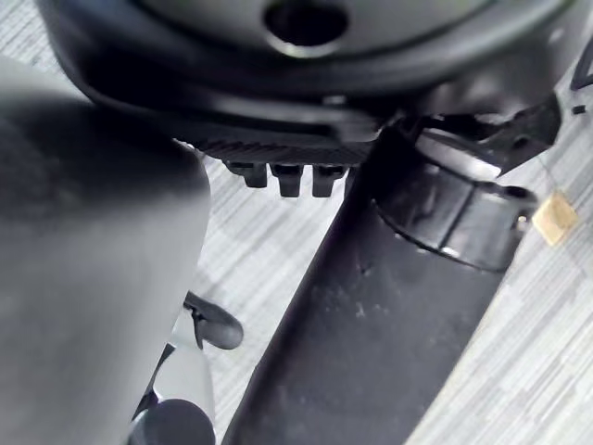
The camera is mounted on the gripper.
Input: How much distance separates the camera from the spot at (353, 329) (cm)?
Output: 6.8
Input: Range to the spot at (346, 427) (cm)?
Output: 7.3
Input: Estimate how far from the lens the spot at (346, 148) is. (Unit: cm)
Output: 6.7
Input: Determine whether the spot at (378, 252) or the spot at (262, 288) is closer to the camera.
Output: spot at (378, 252)
